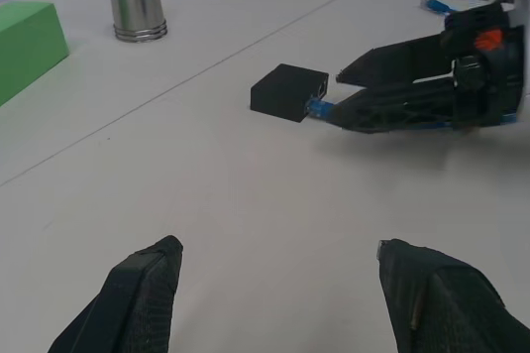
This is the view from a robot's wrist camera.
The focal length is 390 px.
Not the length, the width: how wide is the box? 5.1 centimetres.
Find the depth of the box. 29.7 centimetres.
